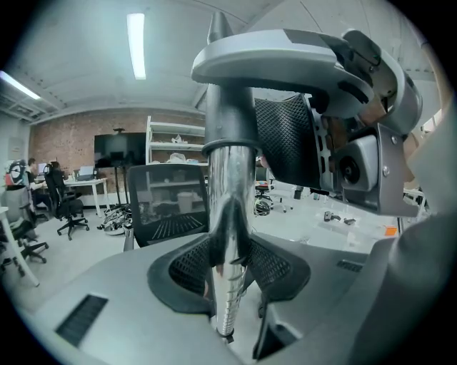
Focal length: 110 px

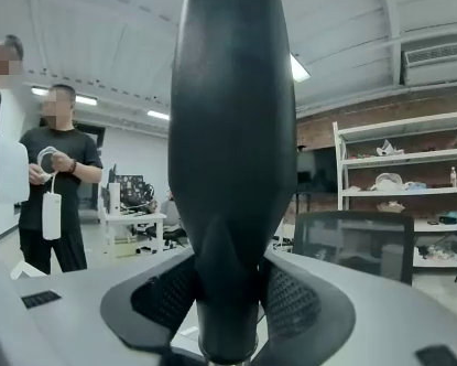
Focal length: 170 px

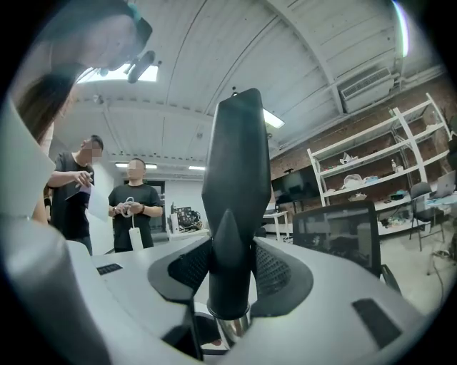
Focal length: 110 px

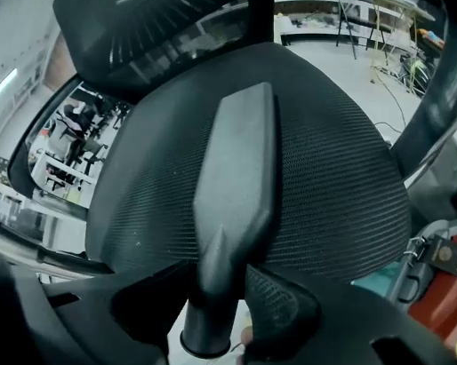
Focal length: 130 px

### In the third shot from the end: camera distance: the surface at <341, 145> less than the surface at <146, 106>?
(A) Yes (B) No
(A)

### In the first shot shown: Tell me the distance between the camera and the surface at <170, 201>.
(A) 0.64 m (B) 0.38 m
(A)

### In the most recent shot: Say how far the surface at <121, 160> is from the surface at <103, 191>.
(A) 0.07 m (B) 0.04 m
(A)

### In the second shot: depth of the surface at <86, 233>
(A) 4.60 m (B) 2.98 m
(B)

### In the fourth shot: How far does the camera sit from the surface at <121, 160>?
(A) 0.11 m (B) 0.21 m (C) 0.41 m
(B)

